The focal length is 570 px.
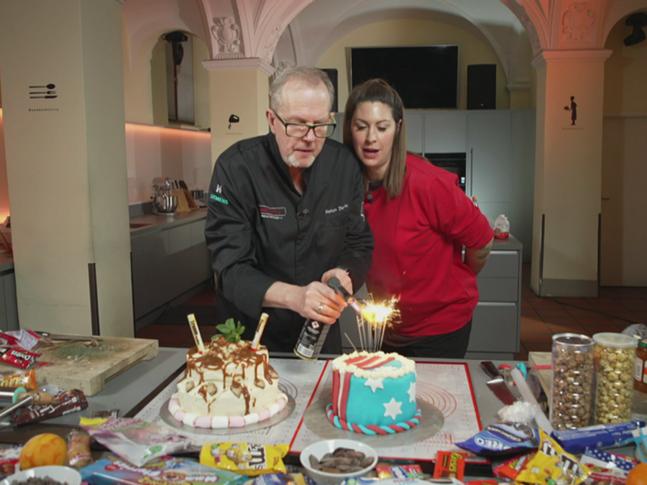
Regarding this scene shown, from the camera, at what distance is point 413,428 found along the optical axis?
1508mm

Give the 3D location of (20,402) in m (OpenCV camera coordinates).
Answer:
(-0.84, 0.44, 1.58)

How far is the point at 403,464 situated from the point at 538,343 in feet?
14.3

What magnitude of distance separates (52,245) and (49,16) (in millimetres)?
1399

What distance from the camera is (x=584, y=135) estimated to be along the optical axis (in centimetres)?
676

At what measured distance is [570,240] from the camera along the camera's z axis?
273 inches

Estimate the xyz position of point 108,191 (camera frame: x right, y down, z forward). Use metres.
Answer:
(-1.43, -0.34, 3.81)

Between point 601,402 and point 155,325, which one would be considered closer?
point 601,402

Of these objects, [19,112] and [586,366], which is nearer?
[586,366]

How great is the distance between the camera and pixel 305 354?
1.65 meters

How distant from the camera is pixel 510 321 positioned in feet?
14.8

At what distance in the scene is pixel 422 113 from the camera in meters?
9.32

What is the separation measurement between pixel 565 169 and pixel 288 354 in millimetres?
5724

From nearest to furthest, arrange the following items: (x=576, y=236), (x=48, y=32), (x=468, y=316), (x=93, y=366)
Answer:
(x=93, y=366), (x=468, y=316), (x=48, y=32), (x=576, y=236)

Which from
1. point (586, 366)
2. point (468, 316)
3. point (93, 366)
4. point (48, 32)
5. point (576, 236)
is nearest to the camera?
point (586, 366)

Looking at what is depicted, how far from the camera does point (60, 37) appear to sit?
346cm

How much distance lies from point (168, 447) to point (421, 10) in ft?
32.3

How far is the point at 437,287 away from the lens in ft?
7.76

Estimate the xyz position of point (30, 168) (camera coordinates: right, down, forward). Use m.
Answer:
(-1.83, -0.46, 3.57)

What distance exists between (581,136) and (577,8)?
1.42 m

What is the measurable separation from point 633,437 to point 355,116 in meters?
1.40

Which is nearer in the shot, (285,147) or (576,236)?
(285,147)

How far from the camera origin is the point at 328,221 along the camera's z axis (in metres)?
2.11
